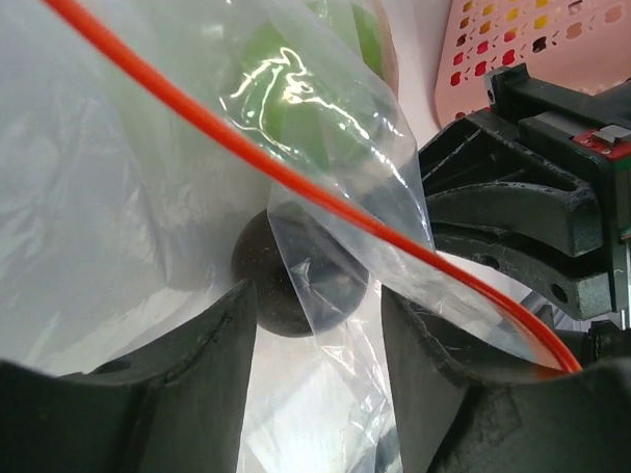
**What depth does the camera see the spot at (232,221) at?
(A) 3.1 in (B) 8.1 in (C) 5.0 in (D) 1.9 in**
B

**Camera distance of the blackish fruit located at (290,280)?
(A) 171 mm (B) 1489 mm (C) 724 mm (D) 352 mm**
A

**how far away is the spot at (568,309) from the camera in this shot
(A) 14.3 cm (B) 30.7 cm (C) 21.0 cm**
A

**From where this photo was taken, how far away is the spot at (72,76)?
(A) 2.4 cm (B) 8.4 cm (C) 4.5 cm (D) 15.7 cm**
D

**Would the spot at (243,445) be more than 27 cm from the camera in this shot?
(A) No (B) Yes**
A

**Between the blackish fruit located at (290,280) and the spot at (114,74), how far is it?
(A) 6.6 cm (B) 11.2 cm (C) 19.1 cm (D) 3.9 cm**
B

